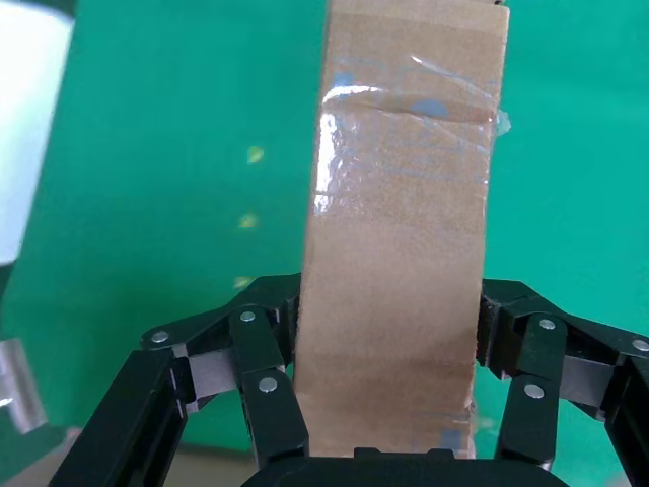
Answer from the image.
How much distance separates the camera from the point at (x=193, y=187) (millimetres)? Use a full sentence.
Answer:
The camera is separated from the point at (x=193, y=187) by 418 mm.
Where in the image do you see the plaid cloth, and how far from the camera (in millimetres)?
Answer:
I can't answer that: there isn't a plaid cloth in the photo.
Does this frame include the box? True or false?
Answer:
true
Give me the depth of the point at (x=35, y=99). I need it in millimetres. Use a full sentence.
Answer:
The image puts the point at (x=35, y=99) at a depth of 455 mm.
